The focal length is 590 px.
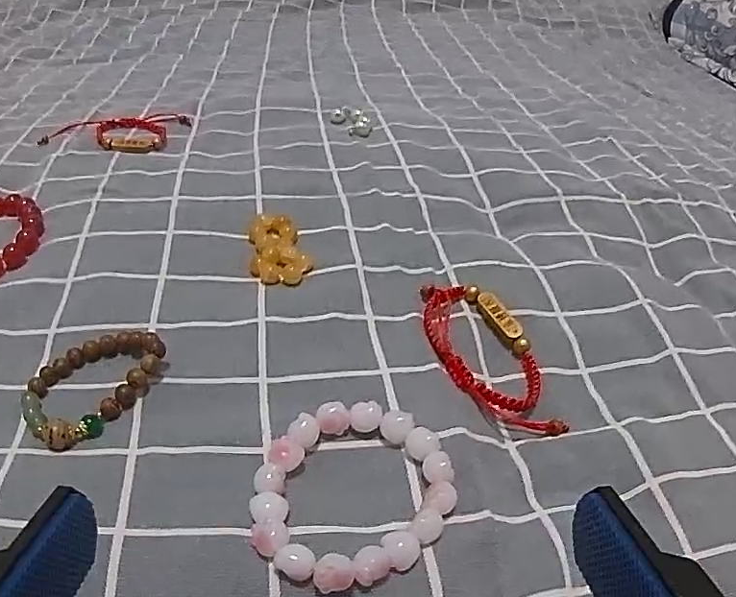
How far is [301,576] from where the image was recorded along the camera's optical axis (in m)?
0.159

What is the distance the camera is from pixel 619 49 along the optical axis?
82.8 cm

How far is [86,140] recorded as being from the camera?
1.311 feet

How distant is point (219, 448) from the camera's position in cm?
20.4

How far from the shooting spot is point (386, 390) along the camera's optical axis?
23.6 cm

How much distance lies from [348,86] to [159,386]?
1.339 ft

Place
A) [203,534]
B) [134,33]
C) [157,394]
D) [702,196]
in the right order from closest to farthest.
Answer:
[203,534]
[157,394]
[702,196]
[134,33]

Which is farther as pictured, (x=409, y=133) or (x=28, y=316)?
(x=409, y=133)

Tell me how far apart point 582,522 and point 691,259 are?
297mm

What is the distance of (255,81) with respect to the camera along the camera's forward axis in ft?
1.774

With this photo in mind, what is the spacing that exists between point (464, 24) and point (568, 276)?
65.4 centimetres

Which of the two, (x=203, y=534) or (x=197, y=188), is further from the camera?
(x=197, y=188)

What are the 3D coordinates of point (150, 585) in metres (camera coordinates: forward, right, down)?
(0.154, -0.065, 0.086)

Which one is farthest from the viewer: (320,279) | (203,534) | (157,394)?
(320,279)

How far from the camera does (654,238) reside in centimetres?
35.7

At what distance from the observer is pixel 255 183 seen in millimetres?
361

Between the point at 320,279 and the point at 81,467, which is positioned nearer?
the point at 81,467

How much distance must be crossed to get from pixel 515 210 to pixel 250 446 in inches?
9.21

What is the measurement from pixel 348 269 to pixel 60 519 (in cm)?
22.2

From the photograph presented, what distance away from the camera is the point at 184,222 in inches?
12.59

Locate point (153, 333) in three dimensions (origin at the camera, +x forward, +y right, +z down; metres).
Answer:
(0.236, -0.090, 0.014)

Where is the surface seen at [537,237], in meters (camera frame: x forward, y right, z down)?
(0.342, 0.101, -0.037)

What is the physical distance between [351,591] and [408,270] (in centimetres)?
17.8
